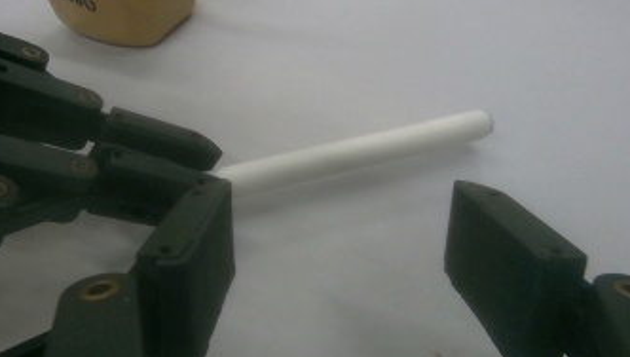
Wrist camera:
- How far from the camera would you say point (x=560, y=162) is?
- Approximately 17.6 cm
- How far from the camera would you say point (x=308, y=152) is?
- Approximately 15.6 cm
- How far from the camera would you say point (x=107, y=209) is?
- Approximately 11.0 cm
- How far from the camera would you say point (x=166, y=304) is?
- Approximately 6.3 cm
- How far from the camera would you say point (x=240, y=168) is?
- Approximately 14.8 cm
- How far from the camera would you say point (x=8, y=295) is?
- Approximately 14.2 cm
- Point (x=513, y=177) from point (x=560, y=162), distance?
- Approximately 2.4 cm
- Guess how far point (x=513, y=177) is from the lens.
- Approximately 17.2 cm
